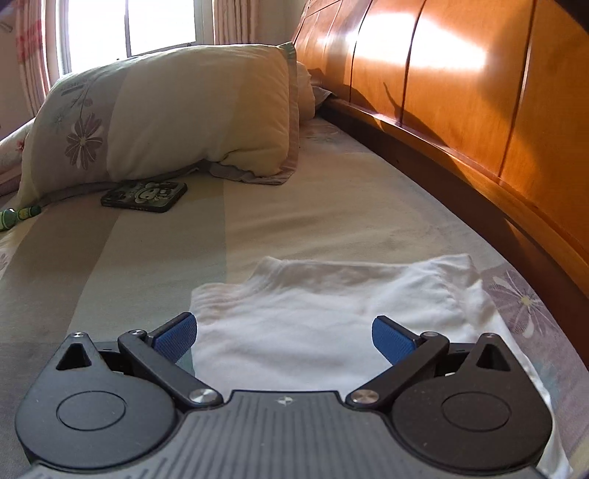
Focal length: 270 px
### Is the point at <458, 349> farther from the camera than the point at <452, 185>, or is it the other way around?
the point at <452, 185>

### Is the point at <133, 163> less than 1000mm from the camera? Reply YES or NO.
YES

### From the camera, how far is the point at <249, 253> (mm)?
289mm

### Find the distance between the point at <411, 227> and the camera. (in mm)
312mm

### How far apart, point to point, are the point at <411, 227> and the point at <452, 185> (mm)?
123mm

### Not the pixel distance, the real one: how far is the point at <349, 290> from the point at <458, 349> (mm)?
143mm

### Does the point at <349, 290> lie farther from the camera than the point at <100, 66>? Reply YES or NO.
NO

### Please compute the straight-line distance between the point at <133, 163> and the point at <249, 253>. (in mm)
316mm

